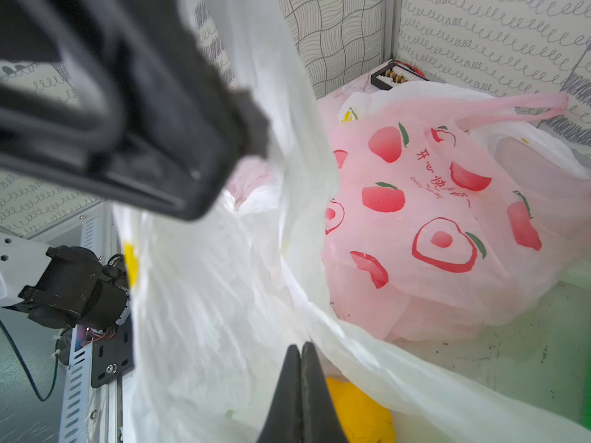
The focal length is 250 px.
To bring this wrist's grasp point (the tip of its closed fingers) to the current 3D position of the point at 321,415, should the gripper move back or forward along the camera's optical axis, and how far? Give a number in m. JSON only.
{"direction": "back", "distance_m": 0.033}

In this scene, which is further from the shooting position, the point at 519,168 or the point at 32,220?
the point at 32,220

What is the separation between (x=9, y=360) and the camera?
0.420 m

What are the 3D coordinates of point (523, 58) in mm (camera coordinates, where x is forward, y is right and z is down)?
(406, 380, -254)

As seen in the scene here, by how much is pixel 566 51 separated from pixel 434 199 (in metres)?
0.313

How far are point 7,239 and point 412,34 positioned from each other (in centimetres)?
80.4

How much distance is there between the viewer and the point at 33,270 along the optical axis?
11.74 inches

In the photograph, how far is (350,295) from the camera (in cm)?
28.3

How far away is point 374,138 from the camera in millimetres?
375

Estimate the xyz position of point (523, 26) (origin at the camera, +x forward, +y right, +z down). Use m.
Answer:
(0.387, 0.364, -0.290)

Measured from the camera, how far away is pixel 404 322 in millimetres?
273

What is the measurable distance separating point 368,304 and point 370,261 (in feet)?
0.145

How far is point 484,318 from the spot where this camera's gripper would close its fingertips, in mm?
256

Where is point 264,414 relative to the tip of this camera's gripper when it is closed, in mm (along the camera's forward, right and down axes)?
(124, -28, 108)

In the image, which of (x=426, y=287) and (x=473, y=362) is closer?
(x=426, y=287)

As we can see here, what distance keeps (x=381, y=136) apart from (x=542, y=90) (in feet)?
0.964

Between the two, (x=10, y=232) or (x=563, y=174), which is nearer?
(x=563, y=174)

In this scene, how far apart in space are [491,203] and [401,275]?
13.4 cm

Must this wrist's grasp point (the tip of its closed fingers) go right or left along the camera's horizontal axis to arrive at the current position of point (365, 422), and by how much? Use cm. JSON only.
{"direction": "right", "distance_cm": 6.4}

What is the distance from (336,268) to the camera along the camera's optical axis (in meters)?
0.290

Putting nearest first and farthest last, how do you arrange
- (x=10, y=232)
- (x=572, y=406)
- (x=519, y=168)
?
(x=572, y=406) → (x=519, y=168) → (x=10, y=232)

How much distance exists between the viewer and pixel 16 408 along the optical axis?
375mm

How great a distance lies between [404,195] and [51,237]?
0.741 meters

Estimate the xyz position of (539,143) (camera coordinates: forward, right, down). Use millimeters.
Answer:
(373, 371, -110)

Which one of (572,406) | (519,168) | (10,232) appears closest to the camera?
(572,406)

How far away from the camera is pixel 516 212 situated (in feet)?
0.878

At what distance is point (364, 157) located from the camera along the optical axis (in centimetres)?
36.6
